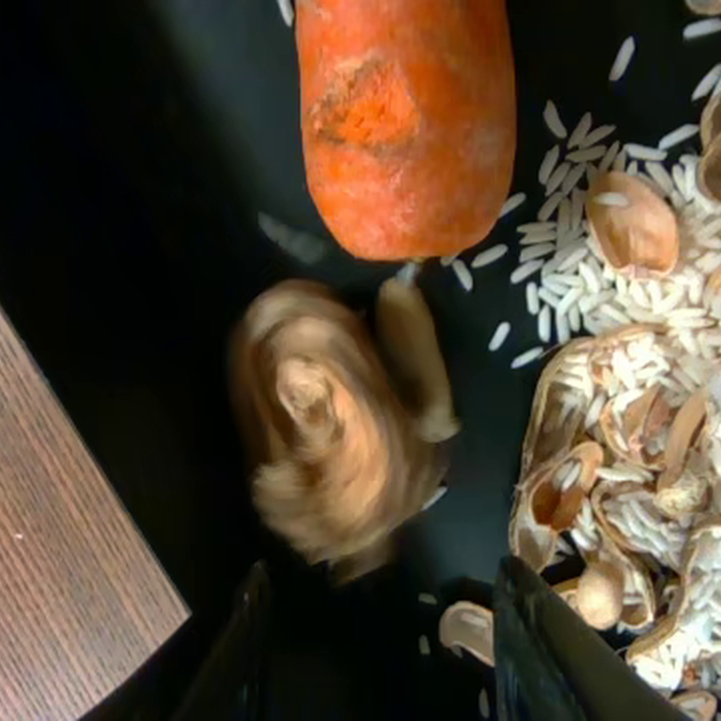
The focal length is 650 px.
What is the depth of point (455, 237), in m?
0.097
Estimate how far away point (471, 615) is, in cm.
13.9
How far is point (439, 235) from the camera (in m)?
0.096
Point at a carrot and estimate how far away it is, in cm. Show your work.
Location: (401, 59)
Edges: (303, 130), (513, 130)
Apparent span = 513 - 303 = 210 px
True span: about 3.0 cm
Depth = focal length * true span / apparent span = 650 * 3.0 / 210 = 9.3 cm
